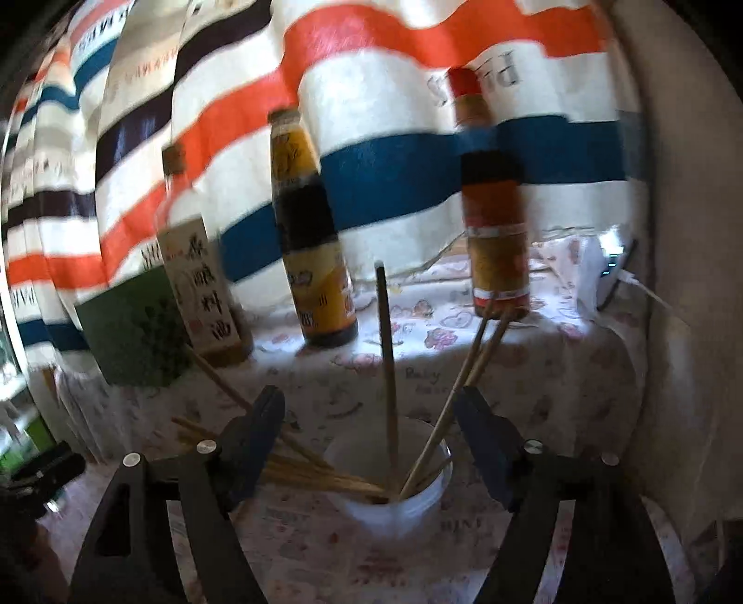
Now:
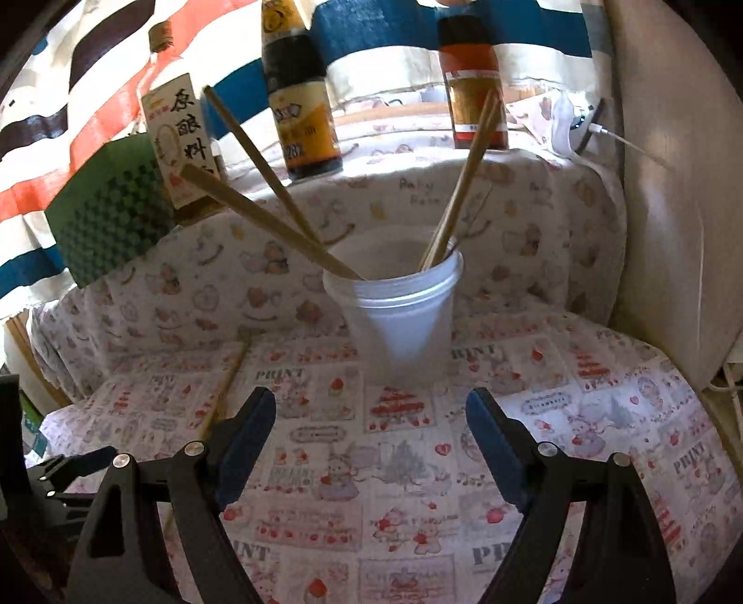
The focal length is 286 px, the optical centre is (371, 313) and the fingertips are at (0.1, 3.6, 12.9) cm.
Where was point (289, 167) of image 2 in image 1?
[303, 332]
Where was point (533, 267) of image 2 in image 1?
[540, 433]
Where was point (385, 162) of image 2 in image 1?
[397, 336]
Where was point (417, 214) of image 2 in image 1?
[422, 403]
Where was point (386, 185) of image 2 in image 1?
[392, 373]
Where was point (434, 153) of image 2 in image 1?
[449, 322]
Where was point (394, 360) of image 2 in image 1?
[380, 539]
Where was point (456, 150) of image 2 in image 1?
[474, 318]
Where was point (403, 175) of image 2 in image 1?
[410, 364]
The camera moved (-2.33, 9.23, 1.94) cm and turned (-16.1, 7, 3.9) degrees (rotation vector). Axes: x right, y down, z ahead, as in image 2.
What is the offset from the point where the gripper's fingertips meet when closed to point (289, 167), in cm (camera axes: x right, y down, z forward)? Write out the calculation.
Same point in image 1: (303, 332)
Lens distortion: too large to triangulate
Depth by eye ~ 25.1 cm
Right of the camera ~ -8.2 cm
Down from the camera ~ -14.6 cm
From the fingertips = (right, down, depth) - fingertips = (-8.2, -14.6, 25.1) - (0.1, 3.6, 12.9) = (-8.3, -18.2, 12.2) cm
Would the fingertips close on that exact spot? no
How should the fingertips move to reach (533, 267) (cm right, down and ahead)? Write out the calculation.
Same point in image 1: (540, 433)
Lens distortion: too large to triangulate
Depth by eye ~ 27.7 cm
Right of the camera ~ 17.9 cm
Down from the camera ~ -5.1 cm
From the fingertips = (right, down, depth) - fingertips = (17.9, -5.1, 27.7) - (0.1, 3.6, 12.9) = (17.8, -8.7, 14.8) cm
Would the fingertips close on that exact spot? no
